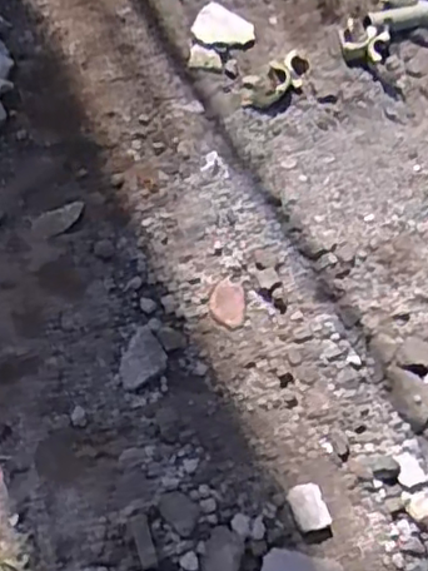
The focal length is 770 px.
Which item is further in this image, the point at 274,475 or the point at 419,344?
the point at 419,344

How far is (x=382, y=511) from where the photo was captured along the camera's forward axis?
1302 mm

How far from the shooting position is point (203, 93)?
5.608 ft

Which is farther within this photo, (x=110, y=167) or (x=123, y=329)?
(x=110, y=167)

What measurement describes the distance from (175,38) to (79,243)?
0.603 m

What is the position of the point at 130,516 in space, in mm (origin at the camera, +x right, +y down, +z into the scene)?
(-135, 374, 1232)

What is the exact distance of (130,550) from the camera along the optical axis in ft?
3.995

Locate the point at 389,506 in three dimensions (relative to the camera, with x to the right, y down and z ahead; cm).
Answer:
(28.8, 36.6, 130.9)

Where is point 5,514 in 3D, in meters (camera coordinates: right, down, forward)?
(-0.345, 0.379, 1.240)

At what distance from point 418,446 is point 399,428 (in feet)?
0.136

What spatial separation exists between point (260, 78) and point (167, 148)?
0.315m

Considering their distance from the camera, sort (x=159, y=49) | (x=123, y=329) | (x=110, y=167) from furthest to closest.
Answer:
(x=159, y=49) → (x=110, y=167) → (x=123, y=329)

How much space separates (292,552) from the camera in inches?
49.08

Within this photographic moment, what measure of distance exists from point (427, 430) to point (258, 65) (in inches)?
35.25

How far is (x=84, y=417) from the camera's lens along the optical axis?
4.318 feet

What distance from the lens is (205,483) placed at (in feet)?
4.177

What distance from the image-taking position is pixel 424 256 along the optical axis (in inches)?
61.87

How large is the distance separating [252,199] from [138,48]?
0.454 m

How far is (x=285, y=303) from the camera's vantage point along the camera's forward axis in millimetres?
1451

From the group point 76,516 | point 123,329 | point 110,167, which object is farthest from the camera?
point 110,167

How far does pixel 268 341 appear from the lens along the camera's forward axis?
1.409 metres

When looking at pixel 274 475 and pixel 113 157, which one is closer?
pixel 274 475

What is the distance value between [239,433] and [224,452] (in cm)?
4.2
